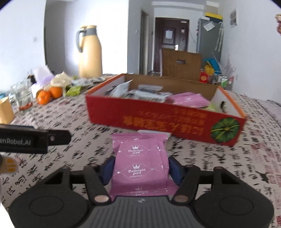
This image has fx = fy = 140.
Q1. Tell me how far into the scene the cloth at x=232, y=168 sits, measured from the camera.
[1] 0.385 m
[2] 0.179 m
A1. [2]

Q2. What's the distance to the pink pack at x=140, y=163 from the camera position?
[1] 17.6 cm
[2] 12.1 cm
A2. [2]

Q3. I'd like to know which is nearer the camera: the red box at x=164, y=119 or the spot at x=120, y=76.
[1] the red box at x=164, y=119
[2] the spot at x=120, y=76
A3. [1]

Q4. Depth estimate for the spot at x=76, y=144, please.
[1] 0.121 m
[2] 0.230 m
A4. [2]

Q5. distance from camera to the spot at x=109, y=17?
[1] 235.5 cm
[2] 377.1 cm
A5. [1]

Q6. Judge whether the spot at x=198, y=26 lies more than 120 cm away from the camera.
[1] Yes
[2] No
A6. [1]

